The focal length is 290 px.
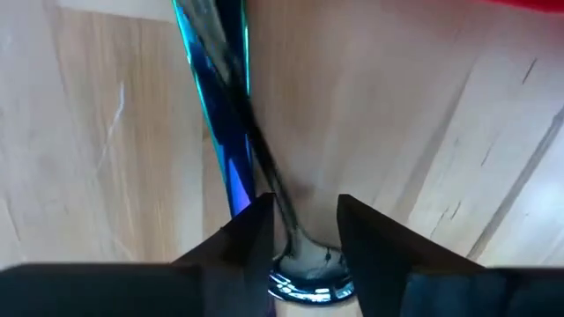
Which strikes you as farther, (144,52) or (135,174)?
(135,174)

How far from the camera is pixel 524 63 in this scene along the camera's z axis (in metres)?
0.094

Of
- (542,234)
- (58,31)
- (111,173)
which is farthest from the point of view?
(542,234)

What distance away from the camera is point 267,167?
108mm

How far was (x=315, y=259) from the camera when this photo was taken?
0.131 m

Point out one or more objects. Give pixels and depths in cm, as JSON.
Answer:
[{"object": "slim blue-purple utensil", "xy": [216, 105], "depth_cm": 9.4}]

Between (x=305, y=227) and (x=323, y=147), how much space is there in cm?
3.9

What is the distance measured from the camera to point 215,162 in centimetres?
10.7

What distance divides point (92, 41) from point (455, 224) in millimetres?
156

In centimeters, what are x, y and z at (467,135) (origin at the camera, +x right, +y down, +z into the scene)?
(7.0, -0.8, 10.6)

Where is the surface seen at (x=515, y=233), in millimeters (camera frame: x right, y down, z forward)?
(110, 36, 133)

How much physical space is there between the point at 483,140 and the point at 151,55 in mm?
121

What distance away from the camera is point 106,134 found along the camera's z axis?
100mm

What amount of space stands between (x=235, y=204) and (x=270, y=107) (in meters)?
0.041

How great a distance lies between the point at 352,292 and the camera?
140mm

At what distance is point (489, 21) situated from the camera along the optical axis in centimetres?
8.7

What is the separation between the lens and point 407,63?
0.093 m
